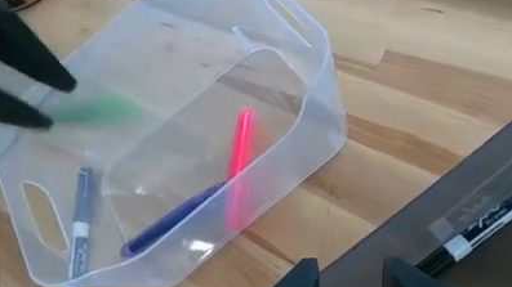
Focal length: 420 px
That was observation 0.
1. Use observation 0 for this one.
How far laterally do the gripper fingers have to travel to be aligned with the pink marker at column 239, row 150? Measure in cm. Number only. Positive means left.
6.2
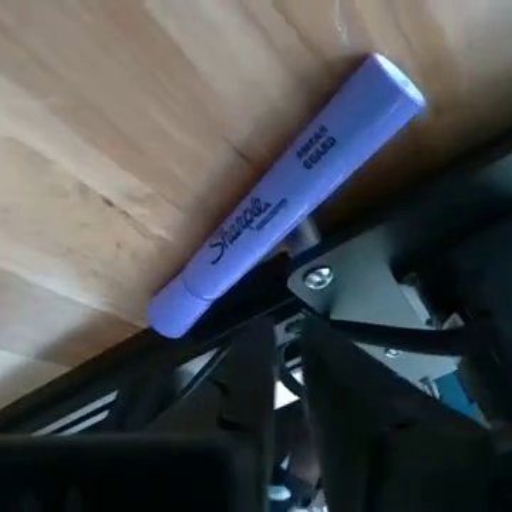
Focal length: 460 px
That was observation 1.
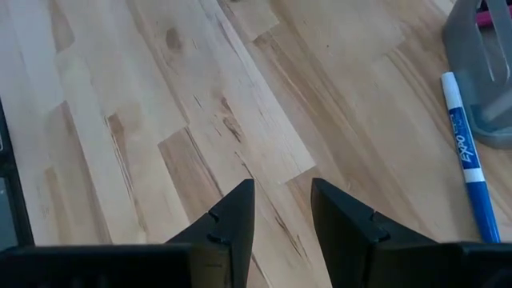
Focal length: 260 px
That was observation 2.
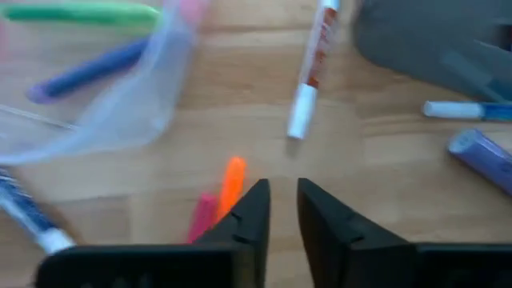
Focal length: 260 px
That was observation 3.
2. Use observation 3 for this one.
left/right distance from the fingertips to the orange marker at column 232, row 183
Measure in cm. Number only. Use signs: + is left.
2.6
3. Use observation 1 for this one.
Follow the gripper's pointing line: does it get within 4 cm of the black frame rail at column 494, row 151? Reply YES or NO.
NO
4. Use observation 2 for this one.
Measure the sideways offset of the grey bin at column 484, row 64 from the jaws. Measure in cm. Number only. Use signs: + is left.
-14.7
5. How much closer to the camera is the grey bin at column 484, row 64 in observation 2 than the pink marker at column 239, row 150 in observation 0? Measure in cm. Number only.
10.9
